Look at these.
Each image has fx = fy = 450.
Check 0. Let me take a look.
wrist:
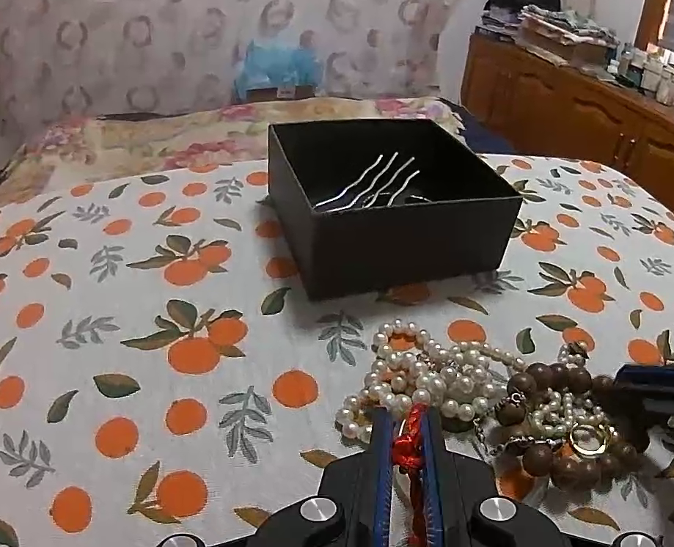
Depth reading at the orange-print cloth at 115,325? around 22.9 centimetres
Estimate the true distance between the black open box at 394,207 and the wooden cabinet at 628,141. around 149.4 centimetres
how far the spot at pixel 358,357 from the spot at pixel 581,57 around 185.5 centimetres
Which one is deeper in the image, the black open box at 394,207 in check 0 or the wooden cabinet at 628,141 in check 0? the wooden cabinet
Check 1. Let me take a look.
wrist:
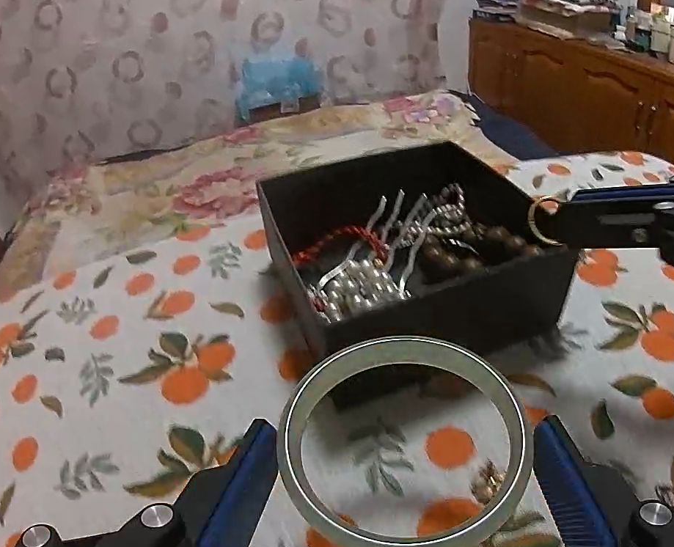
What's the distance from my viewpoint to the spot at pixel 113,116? around 177.5 centimetres
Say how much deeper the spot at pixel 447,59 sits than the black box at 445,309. around 189.5 centimetres
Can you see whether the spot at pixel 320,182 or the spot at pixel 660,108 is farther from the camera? the spot at pixel 660,108
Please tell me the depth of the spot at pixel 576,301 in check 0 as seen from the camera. around 26.5 centimetres
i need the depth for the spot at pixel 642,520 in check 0 around 14.7 centimetres
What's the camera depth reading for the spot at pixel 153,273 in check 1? around 29.5 centimetres
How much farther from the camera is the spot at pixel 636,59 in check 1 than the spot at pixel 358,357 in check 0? 95.5 centimetres
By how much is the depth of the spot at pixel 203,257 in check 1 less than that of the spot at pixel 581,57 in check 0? 119.8 centimetres
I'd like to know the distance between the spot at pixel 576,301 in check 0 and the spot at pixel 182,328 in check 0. around 24.2 centimetres
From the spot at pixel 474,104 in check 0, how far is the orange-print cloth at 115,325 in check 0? around 232.0 centimetres
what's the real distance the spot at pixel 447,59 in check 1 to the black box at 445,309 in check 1 around 225.0 centimetres
